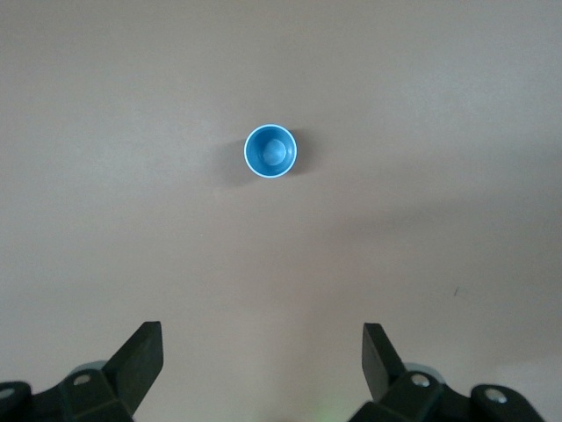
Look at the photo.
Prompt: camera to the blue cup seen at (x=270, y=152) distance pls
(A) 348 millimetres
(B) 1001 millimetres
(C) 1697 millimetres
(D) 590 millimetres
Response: D

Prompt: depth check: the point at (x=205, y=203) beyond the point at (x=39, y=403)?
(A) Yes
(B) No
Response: A

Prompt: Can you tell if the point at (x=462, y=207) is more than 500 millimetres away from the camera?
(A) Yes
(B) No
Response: A

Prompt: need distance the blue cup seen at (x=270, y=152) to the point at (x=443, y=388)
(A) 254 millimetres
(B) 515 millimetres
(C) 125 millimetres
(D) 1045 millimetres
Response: B

